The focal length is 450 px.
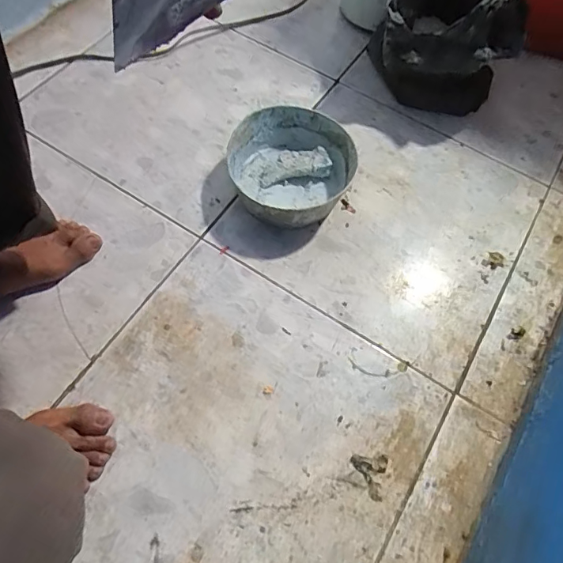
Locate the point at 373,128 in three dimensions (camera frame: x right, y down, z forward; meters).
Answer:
(0.158, -0.262, 0.773)

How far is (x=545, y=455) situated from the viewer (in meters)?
0.48

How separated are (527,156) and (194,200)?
55.6 centimetres

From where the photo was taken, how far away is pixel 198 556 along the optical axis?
480mm

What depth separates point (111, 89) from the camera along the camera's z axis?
79.2 centimetres

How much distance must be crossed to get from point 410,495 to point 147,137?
25.55 inches

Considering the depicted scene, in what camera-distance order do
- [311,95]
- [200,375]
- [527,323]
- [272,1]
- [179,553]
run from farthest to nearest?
[272,1] > [311,95] > [527,323] > [200,375] > [179,553]

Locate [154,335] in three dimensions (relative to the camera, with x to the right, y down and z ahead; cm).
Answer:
(-16.5, 7.0, 58.6)

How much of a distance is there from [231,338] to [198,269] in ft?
0.37

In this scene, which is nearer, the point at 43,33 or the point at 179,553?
the point at 179,553

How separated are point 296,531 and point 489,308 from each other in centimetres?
38.8

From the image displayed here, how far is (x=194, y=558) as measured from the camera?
0.48 m

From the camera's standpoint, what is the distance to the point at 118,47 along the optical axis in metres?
0.32

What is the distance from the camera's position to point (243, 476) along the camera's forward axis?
1.700 ft

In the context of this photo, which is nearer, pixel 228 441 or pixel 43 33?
pixel 228 441

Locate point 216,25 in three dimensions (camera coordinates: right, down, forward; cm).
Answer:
(-12.4, -48.6, 85.8)

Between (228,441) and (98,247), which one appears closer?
(228,441)

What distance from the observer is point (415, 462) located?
1.762ft

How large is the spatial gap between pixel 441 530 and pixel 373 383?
176mm

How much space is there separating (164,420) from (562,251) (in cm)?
61.8

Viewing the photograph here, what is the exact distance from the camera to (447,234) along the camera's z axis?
68.8 cm

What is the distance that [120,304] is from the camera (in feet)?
1.98

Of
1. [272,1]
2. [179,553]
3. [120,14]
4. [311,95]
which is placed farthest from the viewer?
[272,1]
